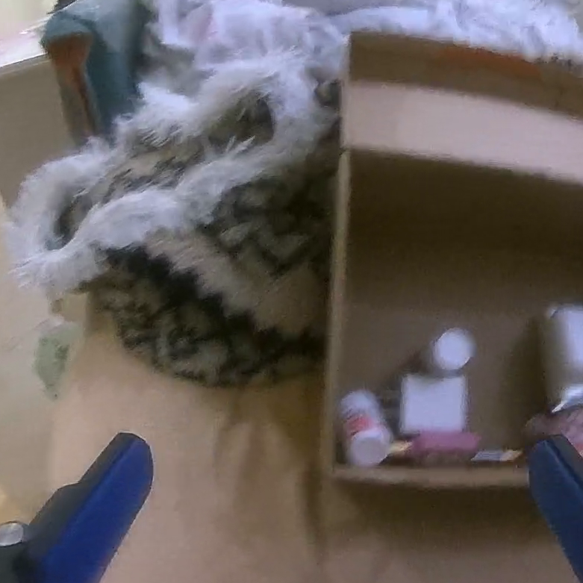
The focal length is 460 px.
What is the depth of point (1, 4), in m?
1.846
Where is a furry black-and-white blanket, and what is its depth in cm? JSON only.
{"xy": [197, 242], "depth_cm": 30.2}
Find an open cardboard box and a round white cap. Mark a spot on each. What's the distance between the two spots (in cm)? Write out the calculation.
Open cardboard box: pixel (503, 220), depth ≈ 31.2 cm
Round white cap: pixel (452, 349), depth ≈ 27.9 cm
Offset across the image ≈ 10.0 cm
Depth offset = 31.2 − 27.9 = 3.3 cm
Total distance = √(offset across the image² + depth offset²) = √(10.0² + 3.3²) = 10.5 cm
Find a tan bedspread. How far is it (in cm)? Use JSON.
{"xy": [212, 542], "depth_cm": 24.4}
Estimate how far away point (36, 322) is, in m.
0.882
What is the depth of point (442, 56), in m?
0.364
